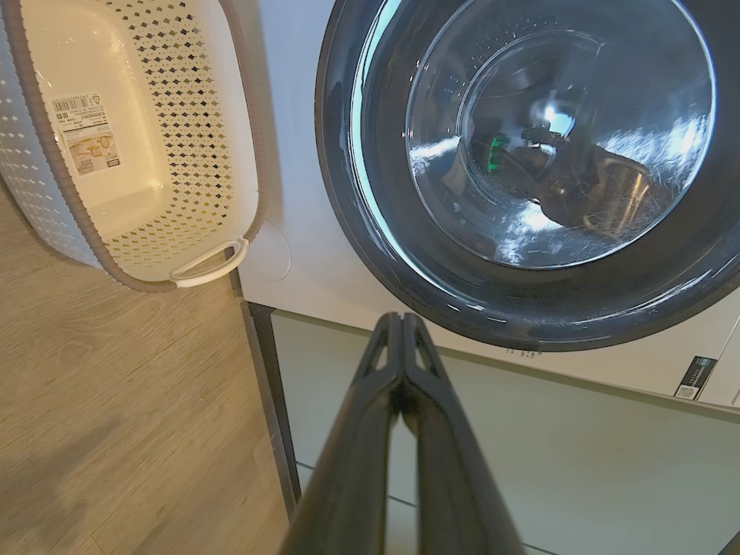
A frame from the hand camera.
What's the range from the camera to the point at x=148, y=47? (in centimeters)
Roughly 44.9 centimetres.
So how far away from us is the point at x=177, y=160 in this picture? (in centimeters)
Roughly 51.7 centimetres.
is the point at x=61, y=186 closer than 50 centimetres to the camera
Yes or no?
Yes.
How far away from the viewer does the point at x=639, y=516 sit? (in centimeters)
Roughly 54.8 centimetres.
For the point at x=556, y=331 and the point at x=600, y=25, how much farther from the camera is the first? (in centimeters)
Roughly 8.6 centimetres.
